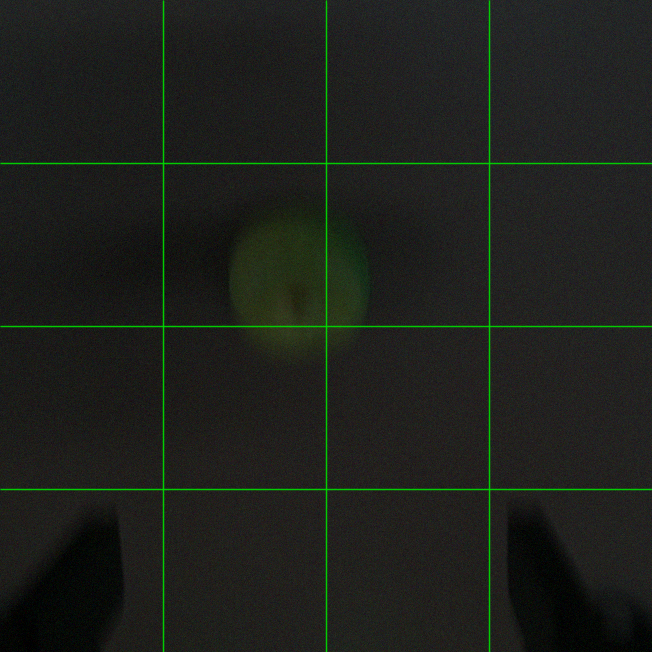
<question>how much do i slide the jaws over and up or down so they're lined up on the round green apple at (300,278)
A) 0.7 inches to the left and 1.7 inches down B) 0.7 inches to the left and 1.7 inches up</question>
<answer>B</answer>
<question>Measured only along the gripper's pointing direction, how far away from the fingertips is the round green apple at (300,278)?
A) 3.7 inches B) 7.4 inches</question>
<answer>B</answer>
